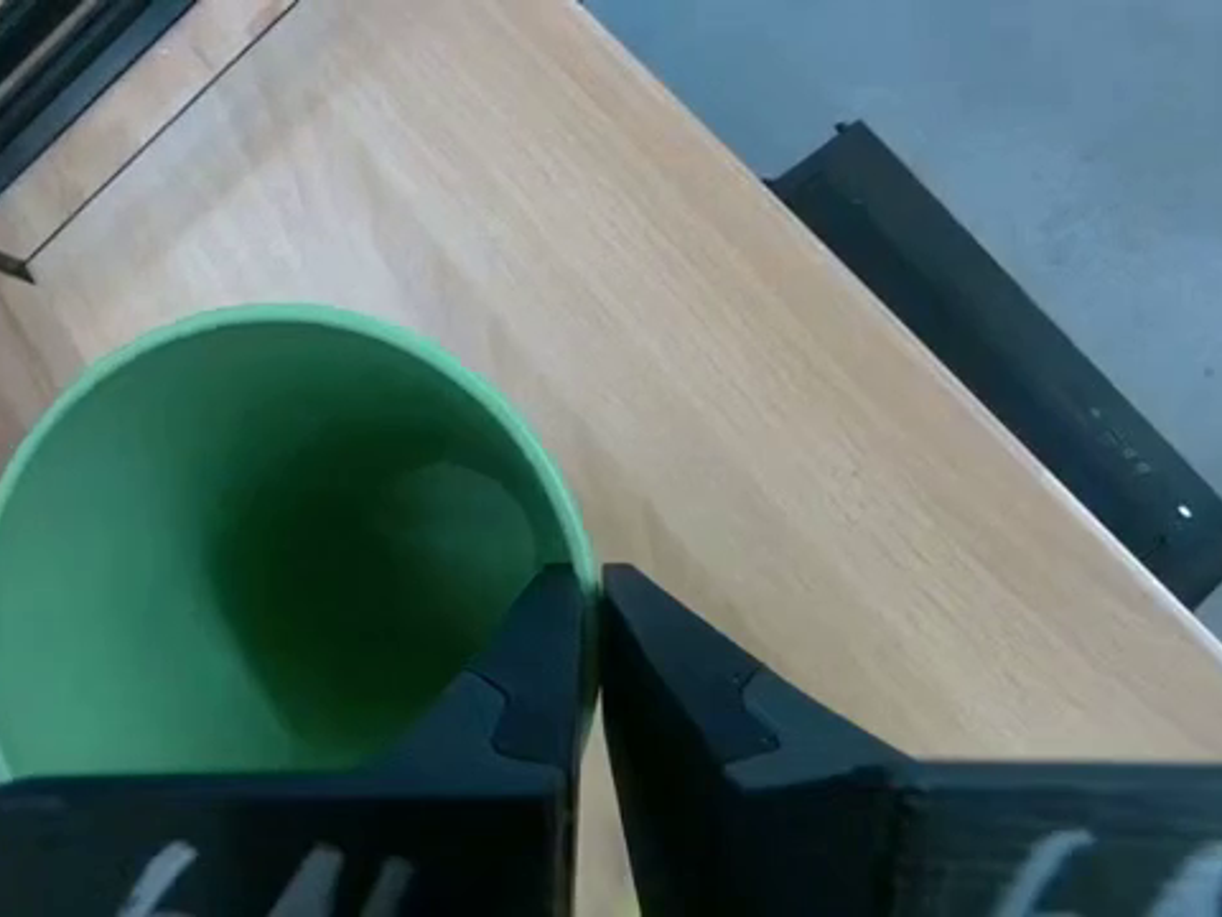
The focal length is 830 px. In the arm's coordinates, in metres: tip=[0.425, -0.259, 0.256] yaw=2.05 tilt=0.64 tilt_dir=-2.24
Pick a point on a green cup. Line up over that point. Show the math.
Green cup: at (278, 523)
Spot straight below the gripper: (685, 619)
Offset right in the picture: about -0.067 m
Offset up in the picture: about 0.017 m
Picture right, in the arm's axes = (cos(yaw), sin(yaw)) = (cos(2.05), sin(2.05)) = (-0.461, 0.887)
Picture up, in the arm's axes = (-sin(yaw), cos(yaw)) = (-0.887, -0.461)
Move = offset right * picture right + offset up * picture up = -0.067 * (-0.461, 0.887) + 0.017 * (-0.887, -0.461) = (0.016, -0.067) m
Target = tip + move = (0.425, -0.259) + (0.016, -0.067) = (0.441, -0.326) m
Length of the move = sqrt(0.016^2 + (-0.067)^2) = 0.069 m
Lined up before moving (within 0.02 m)? 0.069 >= 0.02, so no
